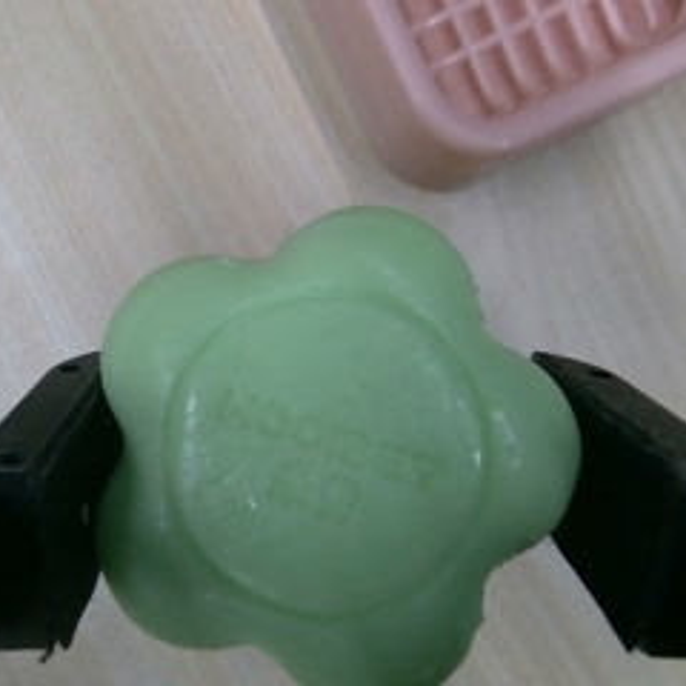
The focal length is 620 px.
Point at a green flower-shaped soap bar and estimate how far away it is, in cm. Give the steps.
Location: (350, 464)
Endpoints: (126, 438), (575, 454)
Size in the image = √((575 - 126)² + (454 - 438)²) = 449 px
Actual size ≈ 5.5 cm
Depth = focal length · actual size / size in the image = 620 · 5.5 / 449 = 7.6 cm
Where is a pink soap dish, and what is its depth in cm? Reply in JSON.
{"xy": [478, 78], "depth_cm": 14.3}
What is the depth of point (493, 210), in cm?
16.4
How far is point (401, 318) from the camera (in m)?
0.071
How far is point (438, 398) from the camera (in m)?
0.070
